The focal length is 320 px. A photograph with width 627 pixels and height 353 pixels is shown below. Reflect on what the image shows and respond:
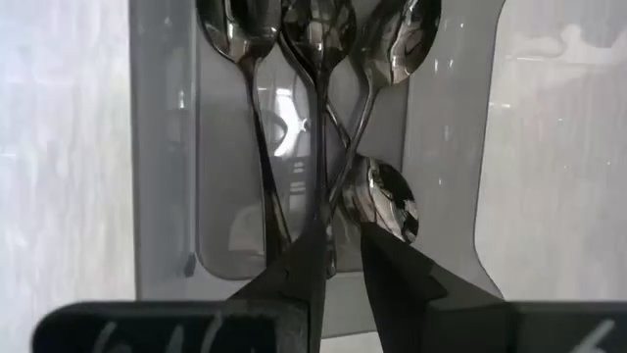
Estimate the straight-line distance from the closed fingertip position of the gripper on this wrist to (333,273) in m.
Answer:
0.084

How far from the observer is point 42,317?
0.503 feet

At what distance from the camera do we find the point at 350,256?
7.44 inches

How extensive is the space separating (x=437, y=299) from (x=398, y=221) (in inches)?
4.35

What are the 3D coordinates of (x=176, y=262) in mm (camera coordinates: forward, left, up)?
(165, 73, -43)

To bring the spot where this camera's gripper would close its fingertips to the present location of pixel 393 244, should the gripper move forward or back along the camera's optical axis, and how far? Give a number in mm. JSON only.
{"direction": "back", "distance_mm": 25}

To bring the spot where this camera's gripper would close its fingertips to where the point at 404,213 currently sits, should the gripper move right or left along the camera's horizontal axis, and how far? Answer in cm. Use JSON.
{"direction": "right", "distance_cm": 3.6}

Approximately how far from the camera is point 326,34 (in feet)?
0.531

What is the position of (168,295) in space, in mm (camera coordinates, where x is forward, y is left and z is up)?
(166, 78, -61)

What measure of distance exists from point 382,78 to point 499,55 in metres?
0.094

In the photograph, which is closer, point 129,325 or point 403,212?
point 129,325

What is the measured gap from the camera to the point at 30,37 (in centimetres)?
13.6

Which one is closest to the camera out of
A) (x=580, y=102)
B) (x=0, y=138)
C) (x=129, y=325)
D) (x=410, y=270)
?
(x=129, y=325)

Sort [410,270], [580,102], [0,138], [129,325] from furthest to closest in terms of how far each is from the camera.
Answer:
[580,102], [0,138], [410,270], [129,325]

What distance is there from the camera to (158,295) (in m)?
0.164

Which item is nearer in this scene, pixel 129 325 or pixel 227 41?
pixel 129 325

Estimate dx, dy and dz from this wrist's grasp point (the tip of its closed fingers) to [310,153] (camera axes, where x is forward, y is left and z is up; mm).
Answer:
(65, 14, 33)

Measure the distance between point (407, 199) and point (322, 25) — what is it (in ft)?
0.328

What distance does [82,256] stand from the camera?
0.153 metres

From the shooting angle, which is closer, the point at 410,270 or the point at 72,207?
the point at 410,270

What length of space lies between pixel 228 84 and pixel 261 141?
32 millimetres

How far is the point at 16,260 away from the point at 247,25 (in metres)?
0.152

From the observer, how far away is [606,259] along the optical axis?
26.4 cm

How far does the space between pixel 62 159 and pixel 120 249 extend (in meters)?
0.050

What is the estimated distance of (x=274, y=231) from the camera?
0.569 feet

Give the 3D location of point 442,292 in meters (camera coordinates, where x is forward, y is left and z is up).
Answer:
(0.060, -0.024, -0.022)

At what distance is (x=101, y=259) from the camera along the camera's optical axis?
0.156 metres
